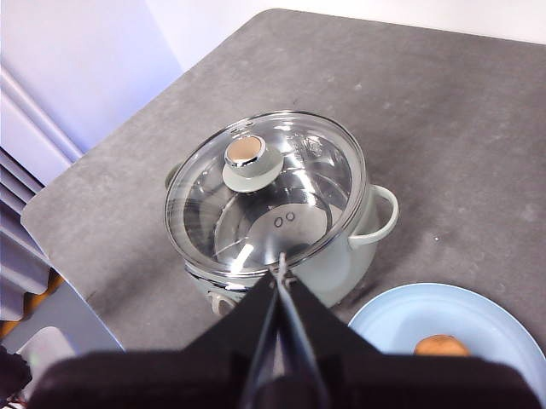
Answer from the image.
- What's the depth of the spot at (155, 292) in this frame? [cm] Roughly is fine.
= 56
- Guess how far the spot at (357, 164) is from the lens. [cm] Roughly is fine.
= 43
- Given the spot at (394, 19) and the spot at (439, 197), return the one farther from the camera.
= spot at (394, 19)
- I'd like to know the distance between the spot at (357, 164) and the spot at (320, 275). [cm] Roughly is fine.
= 13
